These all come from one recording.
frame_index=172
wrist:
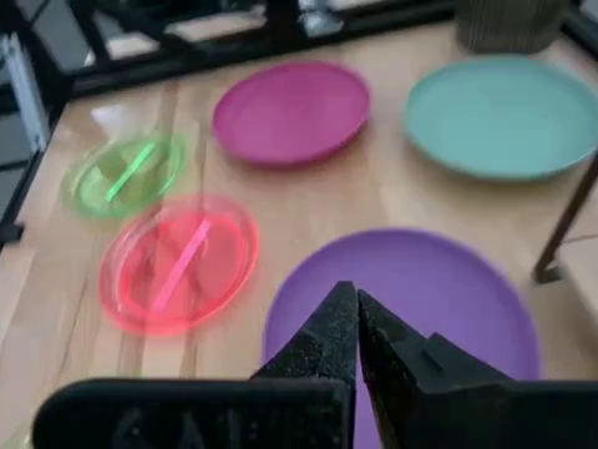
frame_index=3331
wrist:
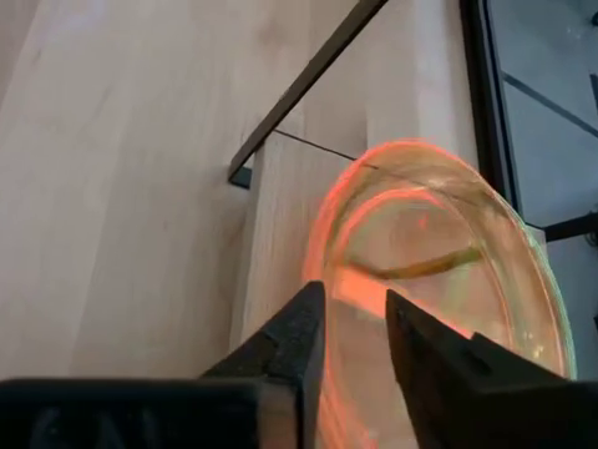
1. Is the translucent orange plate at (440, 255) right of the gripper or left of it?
right
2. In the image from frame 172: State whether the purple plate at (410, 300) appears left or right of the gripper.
right
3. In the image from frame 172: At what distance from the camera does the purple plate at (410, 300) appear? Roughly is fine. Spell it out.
thirty-three centimetres
